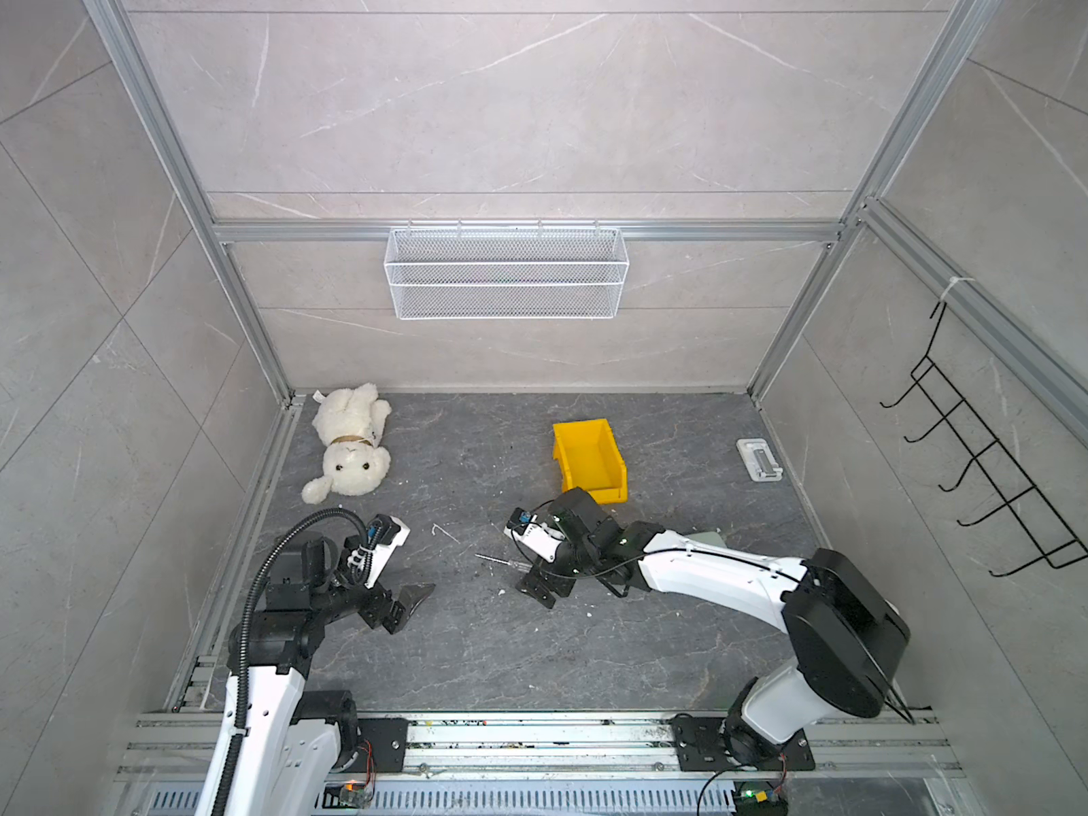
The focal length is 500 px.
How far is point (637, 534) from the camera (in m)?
0.65
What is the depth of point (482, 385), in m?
1.27
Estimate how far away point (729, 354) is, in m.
1.19
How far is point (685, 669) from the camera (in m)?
0.83
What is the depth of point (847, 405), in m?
0.98
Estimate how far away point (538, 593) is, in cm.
77.1
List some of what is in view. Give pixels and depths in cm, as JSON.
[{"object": "small metal hex key", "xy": [446, 532], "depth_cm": 98.8}, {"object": "small white plastic tray", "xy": [755, 453], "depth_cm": 109.9}]
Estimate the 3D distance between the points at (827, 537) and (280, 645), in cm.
105.1
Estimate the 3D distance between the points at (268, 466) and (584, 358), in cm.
78.5
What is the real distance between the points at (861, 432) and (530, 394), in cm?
68.5
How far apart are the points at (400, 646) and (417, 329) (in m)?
0.66
